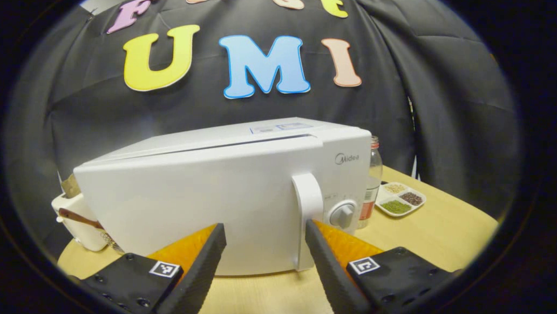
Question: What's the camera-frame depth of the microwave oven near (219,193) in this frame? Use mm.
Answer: 161 mm

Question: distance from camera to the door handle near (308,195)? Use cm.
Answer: 15.2 cm

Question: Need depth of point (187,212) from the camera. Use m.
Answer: 0.160 m

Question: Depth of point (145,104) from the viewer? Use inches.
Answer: 18.4 in

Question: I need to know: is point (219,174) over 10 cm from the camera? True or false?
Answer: true

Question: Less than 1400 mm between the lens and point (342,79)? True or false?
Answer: true

